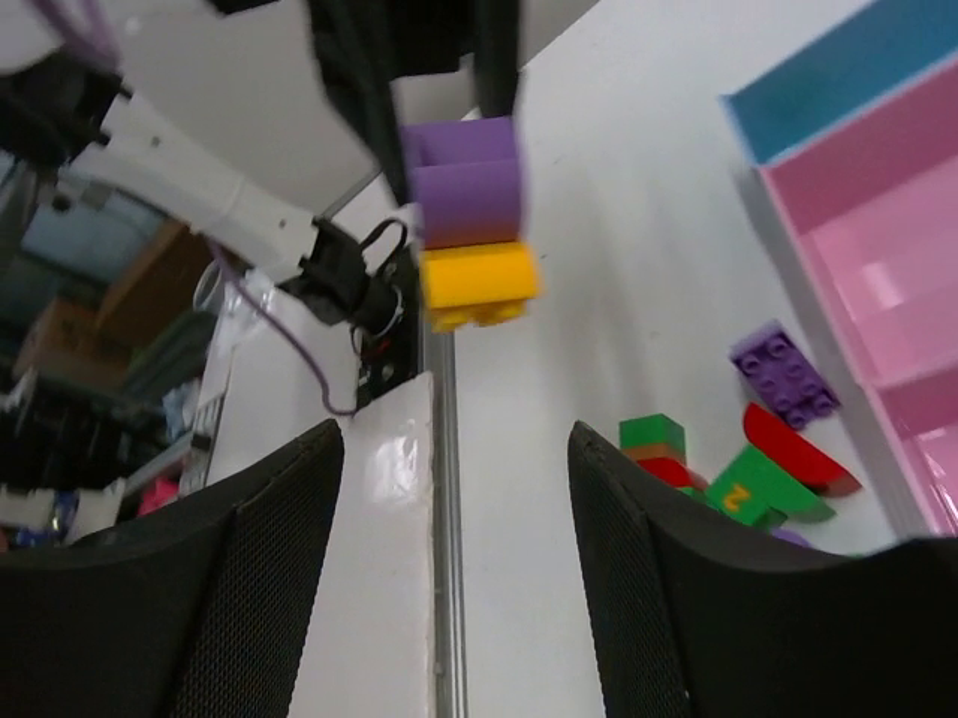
**Question:** Which one is more distant from the lens: the purple lego seen at [794, 389] or the yellow lego seen at [484, 284]?
A) the purple lego
B) the yellow lego
**Answer:** A

**Question:** What's the yellow lego seen at [484, 284]'s width?
A) 0.032 meters
B) 0.021 meters
**Answer:** A

**Question:** Does the width of the purple lego seen at [794, 389] exceed 0.01 meters?
A) Yes
B) No
**Answer:** A

